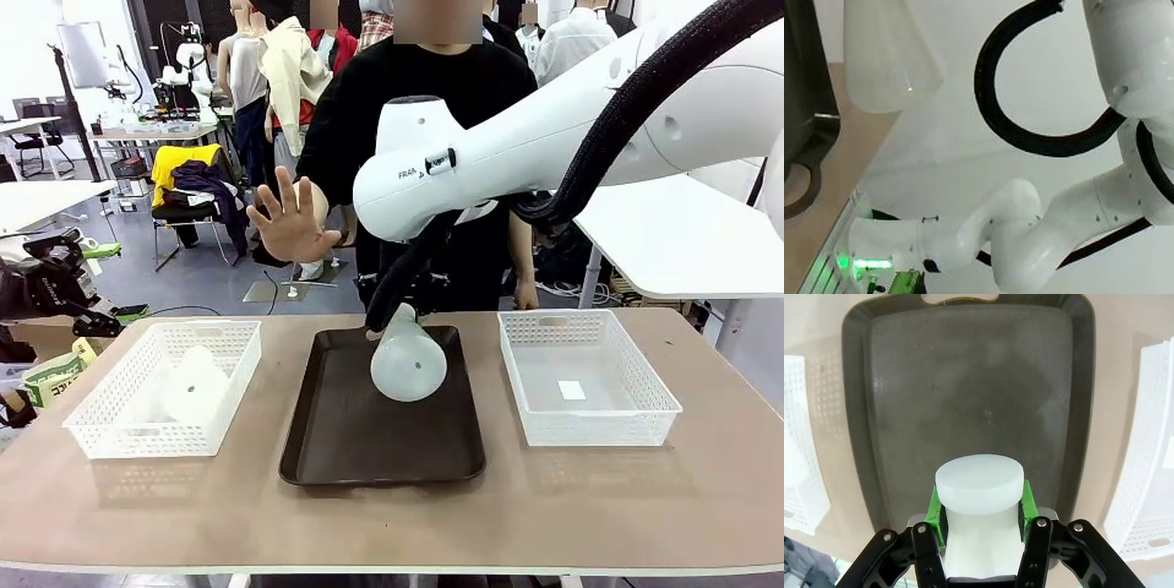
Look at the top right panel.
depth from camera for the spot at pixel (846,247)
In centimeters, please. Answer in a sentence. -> Measured from the camera, the spot at pixel (846,247) is 102.9 centimetres away.
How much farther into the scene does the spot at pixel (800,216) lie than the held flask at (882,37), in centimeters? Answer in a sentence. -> Relative to the camera, the spot at pixel (800,216) is deeper than the held flask at (882,37) by 9.7 centimetres.
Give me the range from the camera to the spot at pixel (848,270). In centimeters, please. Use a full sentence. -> The camera's distance to the spot at pixel (848,270) comes out to 100.7 centimetres.
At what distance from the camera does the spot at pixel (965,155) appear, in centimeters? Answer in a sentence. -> The spot at pixel (965,155) appears at a camera distance of 202.9 centimetres.
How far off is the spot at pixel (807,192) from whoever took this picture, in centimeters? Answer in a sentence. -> The range from the camera to the spot at pixel (807,192) is 50.4 centimetres.
